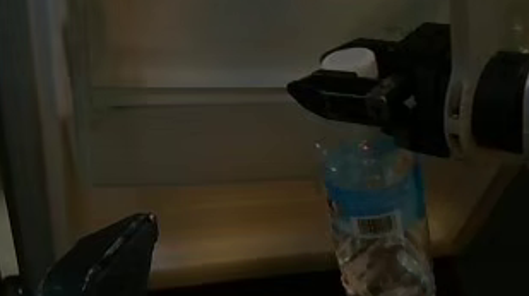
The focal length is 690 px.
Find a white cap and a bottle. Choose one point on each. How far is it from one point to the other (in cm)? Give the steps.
White cap: at (358, 60), depth ≈ 39.1 cm
Bottle: at (370, 175), depth ≈ 41.9 cm
Gap in the image plane ≈ 6.6 cm
Depth gap = 41.9 - 39.1 = 2.8 cm
Straight-line distance = √(gap in the image plane² + depth gap²) = √(6.6² + 2.8²) = 7.2 cm
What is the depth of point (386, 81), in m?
0.37
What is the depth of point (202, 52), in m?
0.50
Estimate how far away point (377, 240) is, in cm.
44.4
